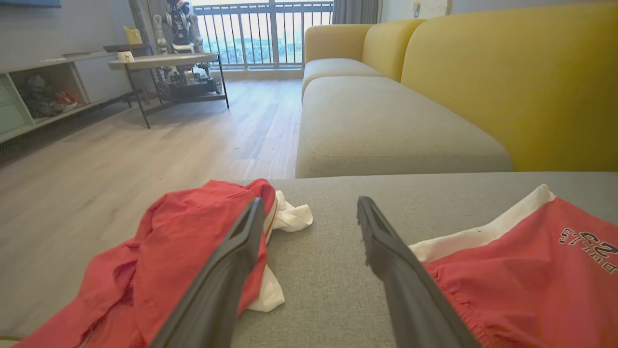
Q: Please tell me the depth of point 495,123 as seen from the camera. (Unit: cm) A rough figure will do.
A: 66 centimetres
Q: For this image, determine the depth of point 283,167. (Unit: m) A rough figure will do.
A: 1.17 metres
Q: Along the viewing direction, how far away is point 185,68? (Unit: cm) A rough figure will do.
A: 232 centimetres
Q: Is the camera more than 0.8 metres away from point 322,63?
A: yes
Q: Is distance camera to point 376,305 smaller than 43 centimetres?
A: yes
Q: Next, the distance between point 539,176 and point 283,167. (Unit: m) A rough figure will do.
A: 0.93 metres
